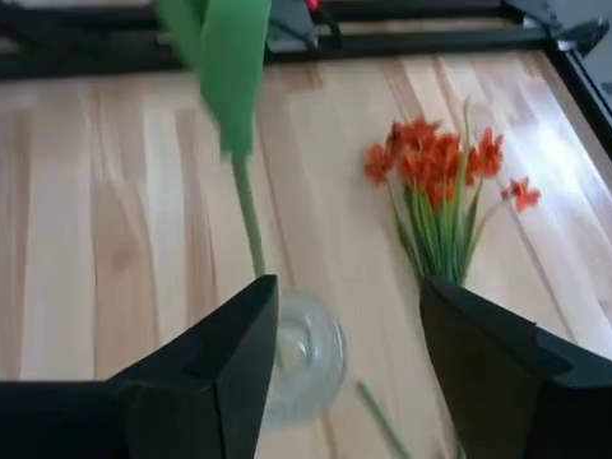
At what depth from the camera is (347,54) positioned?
0.421 m

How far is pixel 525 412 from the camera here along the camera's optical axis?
0.062 meters

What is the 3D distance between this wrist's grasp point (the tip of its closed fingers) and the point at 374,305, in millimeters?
217

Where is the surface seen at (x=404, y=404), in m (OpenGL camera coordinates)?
(0.070, -0.123, -0.290)

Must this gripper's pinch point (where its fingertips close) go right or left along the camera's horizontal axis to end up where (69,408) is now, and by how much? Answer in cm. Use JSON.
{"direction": "left", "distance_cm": 3.4}

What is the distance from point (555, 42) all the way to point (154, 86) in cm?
43.3

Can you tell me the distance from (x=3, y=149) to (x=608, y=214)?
537mm

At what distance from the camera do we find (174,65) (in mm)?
391

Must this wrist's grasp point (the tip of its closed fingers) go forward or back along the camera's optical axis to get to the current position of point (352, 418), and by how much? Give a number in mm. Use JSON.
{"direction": "forward", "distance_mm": 174}

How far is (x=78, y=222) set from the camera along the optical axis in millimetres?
321

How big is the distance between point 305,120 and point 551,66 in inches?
12.01

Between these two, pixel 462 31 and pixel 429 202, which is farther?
pixel 462 31

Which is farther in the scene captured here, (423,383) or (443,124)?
(443,124)

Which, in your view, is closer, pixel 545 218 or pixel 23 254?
pixel 23 254

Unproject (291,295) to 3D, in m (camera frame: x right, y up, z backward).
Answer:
(-0.011, -0.049, -0.315)

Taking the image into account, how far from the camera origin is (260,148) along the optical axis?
36.8 cm

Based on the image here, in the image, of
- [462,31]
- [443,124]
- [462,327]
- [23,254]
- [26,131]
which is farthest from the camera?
[462,31]

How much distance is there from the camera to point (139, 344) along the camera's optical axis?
0.946ft

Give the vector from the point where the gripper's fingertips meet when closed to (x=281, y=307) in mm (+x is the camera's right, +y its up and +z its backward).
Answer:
(-33, -41, -202)

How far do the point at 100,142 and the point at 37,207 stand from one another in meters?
0.072

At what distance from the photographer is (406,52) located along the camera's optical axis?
43.5cm

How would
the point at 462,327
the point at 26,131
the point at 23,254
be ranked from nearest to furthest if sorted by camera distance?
the point at 462,327, the point at 23,254, the point at 26,131

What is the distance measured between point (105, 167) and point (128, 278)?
10.0cm

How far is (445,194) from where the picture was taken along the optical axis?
33.4 centimetres

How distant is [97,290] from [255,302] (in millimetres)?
257

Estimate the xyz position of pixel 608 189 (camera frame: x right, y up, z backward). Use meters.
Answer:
(0.299, 0.040, -0.395)

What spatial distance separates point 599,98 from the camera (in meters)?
0.428
